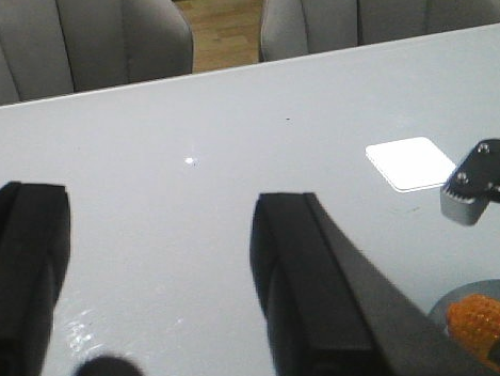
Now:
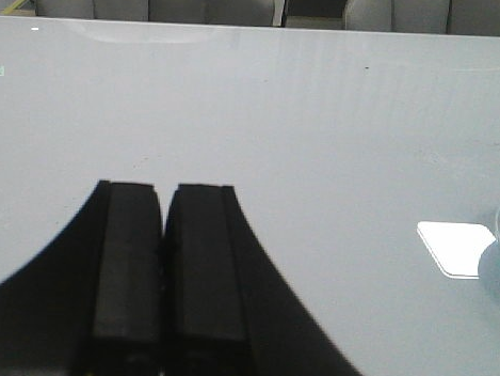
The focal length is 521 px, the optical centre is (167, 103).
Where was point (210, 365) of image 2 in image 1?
on the gripper
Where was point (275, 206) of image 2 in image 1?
[220, 366]
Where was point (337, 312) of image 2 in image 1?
out of view
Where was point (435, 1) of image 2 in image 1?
[343, 0]
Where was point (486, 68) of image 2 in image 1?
[397, 93]
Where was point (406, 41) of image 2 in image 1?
[321, 66]
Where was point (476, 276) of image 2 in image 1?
out of view
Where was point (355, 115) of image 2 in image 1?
hidden
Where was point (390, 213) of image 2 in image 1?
hidden
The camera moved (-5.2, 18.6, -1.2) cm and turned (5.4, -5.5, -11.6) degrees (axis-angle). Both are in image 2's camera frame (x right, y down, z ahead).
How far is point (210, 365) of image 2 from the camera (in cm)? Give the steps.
Match in image 1: it moves with the camera, so can't triangulate
Depth ~ 7.0 cm
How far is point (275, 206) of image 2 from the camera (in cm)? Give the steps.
Match in image 1: (220, 366)
Lens distortion: small
Corrected for the turn = (220, 366) rotated by (-5.4, 5.5, 11.6) degrees = (212, 445)
Parallax in y = 445 - 206 = 239 px
Pixels from centre = 445 - 103 = 342 px
Depth = (focal length * move down - pixels from centre * move ahead) / parallax = (521 * 18.6 - 342 * (-1.2)) / 239 = (9690.6 - (-410.4)) / 239 = 10101 / 239 = 42.3 cm
